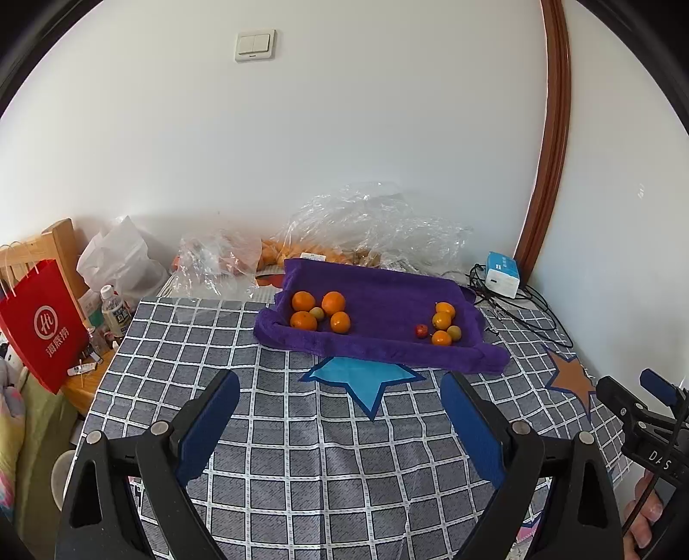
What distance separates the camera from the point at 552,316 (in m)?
0.564

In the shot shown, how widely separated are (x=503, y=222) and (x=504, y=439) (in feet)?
2.539

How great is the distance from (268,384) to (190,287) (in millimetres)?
250

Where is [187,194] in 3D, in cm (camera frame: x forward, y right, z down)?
(54.7, -38.1, -26.4)

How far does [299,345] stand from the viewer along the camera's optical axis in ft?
1.240

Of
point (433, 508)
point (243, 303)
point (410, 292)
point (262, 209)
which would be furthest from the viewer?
point (262, 209)

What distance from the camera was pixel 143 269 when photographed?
51.8 centimetres

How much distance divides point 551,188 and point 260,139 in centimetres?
78.8

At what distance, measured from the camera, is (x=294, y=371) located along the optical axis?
354mm

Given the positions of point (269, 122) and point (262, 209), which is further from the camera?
point (262, 209)

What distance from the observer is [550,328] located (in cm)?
48.4

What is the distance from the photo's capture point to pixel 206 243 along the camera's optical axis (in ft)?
1.574

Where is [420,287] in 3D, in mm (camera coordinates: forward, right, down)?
(532, 167, -25)

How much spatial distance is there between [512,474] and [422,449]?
0.856 feet

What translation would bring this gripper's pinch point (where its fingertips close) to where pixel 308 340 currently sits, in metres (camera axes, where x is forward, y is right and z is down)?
(0.240, -0.044, 0.023)

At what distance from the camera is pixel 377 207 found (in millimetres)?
586

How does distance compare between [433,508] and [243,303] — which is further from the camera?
[243,303]

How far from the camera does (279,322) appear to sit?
0.377 m

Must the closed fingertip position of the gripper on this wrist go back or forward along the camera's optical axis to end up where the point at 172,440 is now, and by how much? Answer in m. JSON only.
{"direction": "back", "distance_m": 0.069}

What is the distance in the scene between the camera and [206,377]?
0.322 metres

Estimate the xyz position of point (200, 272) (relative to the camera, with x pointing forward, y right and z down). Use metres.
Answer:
(0.454, -0.265, -0.051)

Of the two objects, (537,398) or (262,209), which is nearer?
(537,398)

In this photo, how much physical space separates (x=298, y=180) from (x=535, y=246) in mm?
705

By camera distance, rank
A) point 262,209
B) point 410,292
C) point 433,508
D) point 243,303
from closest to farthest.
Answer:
point 433,508, point 243,303, point 410,292, point 262,209

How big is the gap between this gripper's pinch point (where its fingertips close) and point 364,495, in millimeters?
193

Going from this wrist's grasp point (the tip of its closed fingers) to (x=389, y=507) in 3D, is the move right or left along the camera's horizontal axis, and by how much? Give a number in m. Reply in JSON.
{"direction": "right", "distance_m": 0.052}

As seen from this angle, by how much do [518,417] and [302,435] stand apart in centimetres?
31.0
